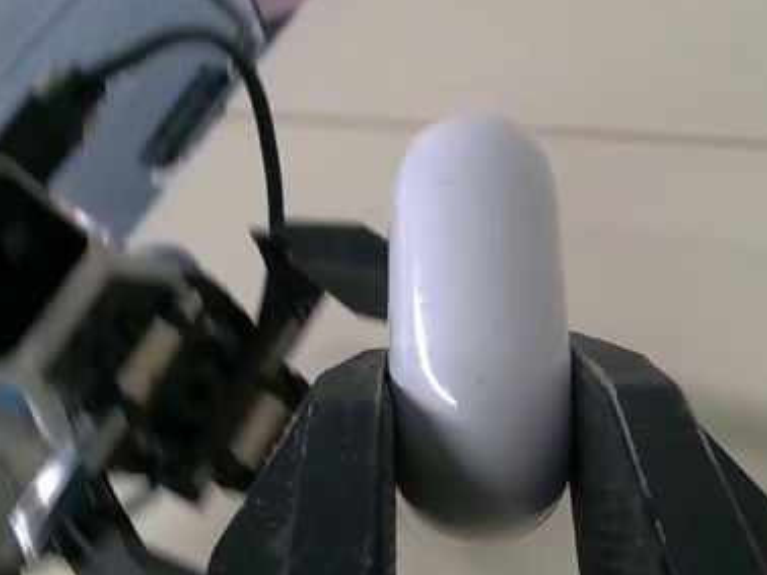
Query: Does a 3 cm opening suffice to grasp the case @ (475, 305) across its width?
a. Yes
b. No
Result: a
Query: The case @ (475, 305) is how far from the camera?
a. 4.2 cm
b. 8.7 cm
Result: b
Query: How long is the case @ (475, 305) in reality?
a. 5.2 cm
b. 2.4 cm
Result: a
